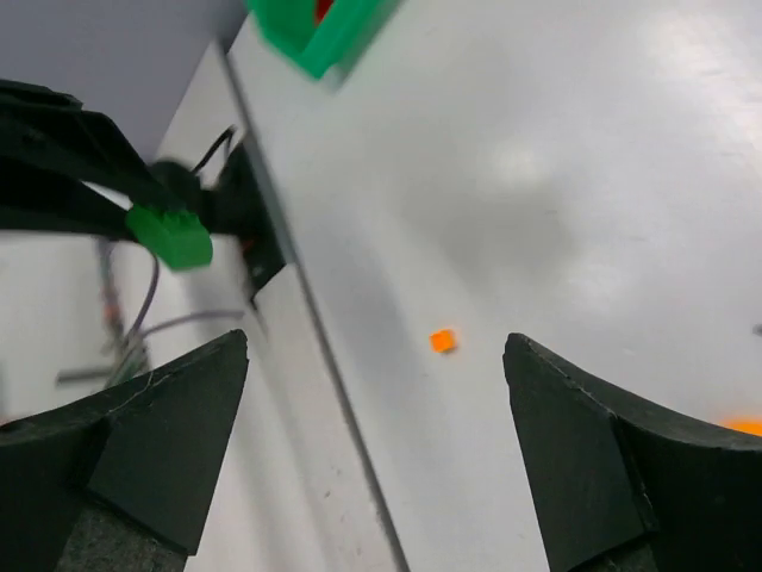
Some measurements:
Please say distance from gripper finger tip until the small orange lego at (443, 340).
257 mm
